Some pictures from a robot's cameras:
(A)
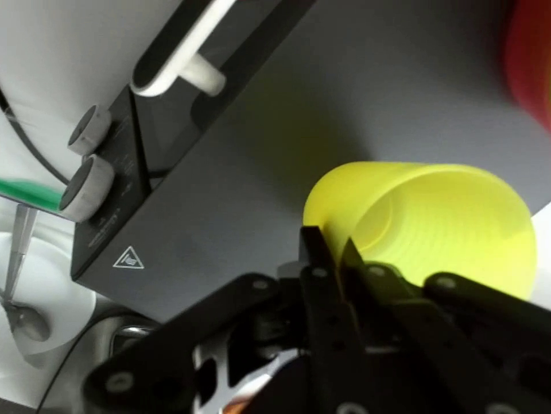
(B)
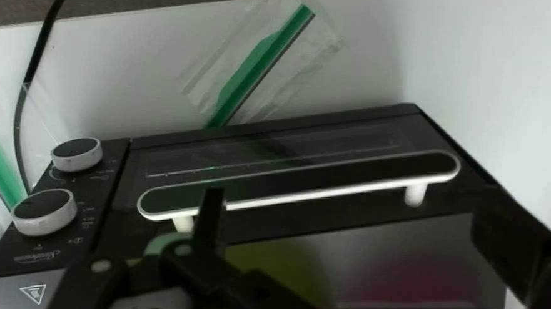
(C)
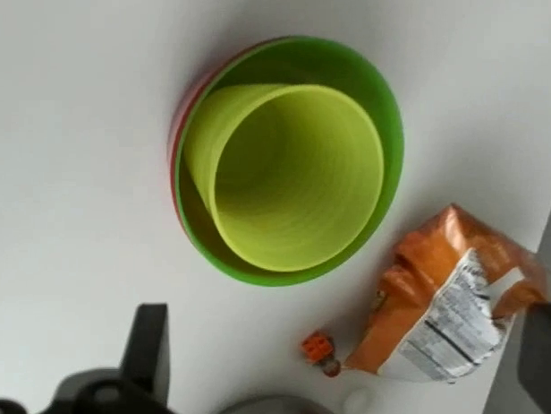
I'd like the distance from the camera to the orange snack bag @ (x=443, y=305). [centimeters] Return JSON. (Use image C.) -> {"value_cm": 41.1}
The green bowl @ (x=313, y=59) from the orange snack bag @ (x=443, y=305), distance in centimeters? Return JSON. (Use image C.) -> {"value_cm": 17.8}
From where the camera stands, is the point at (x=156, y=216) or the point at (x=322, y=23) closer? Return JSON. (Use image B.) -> {"value": "point at (x=156, y=216)"}
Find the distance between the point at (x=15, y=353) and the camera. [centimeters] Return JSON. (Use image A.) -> {"value_cm": 47.3}
